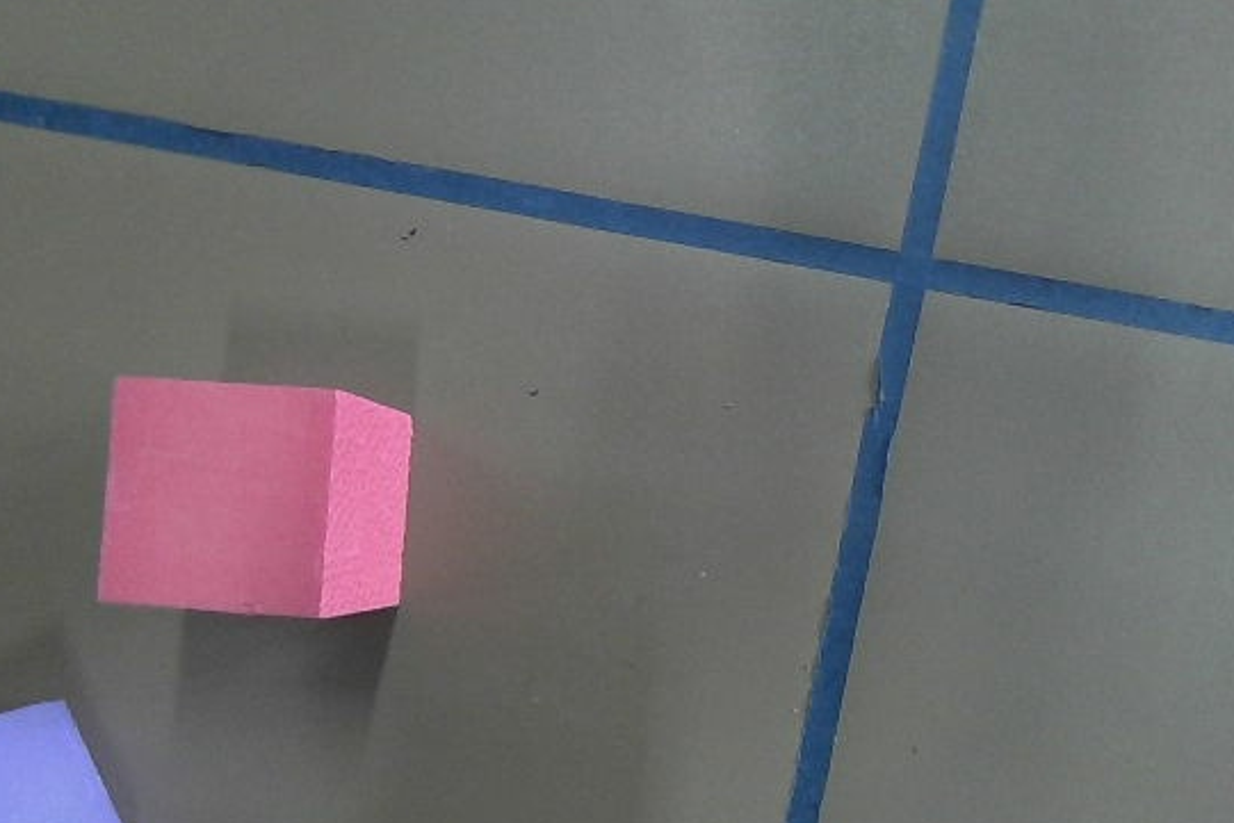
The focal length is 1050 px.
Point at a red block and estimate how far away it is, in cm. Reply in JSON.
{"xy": [249, 493], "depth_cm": 27.7}
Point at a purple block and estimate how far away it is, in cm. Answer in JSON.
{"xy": [42, 812], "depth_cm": 31.1}
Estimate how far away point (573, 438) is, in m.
0.333
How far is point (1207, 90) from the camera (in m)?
0.325
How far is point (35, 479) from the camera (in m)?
0.342
